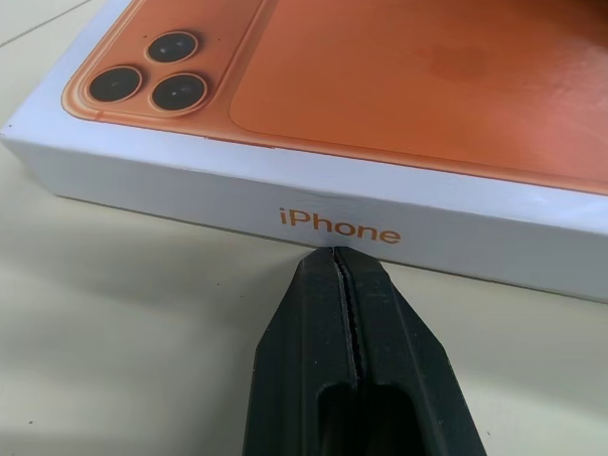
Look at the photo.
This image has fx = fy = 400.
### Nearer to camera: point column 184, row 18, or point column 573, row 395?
Point column 573, row 395 is nearer the lens.

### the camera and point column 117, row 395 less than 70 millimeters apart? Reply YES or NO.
NO

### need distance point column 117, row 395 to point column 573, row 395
~99 millimeters

